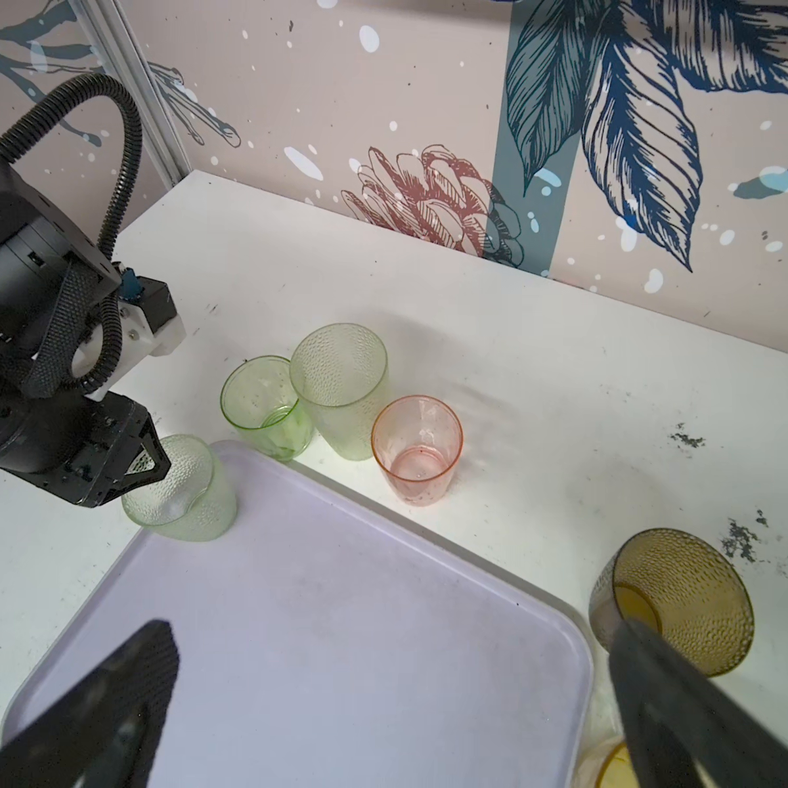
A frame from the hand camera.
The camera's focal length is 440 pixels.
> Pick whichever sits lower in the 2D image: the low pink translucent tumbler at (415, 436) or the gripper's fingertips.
the gripper's fingertips
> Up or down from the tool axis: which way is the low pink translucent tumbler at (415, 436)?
down
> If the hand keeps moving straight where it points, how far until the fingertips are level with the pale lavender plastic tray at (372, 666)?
approximately 151 mm
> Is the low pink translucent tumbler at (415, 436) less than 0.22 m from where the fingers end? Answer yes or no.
no
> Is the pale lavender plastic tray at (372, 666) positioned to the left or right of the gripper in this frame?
left
